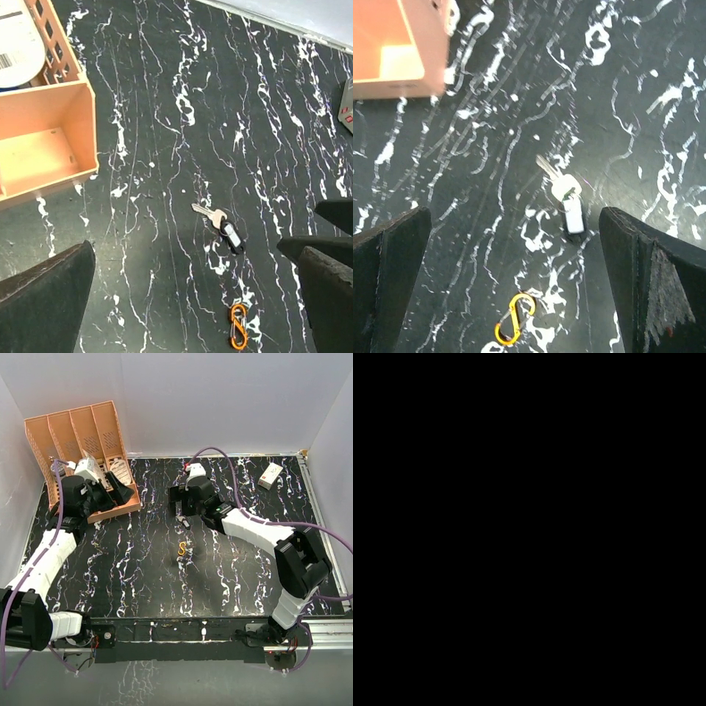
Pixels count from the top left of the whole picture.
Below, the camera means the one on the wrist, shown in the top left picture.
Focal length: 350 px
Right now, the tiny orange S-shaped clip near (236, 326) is 291 mm from the gripper tips.
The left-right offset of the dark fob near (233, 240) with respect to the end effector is 44 mm to the right.
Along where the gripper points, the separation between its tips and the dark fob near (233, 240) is 170 mm.
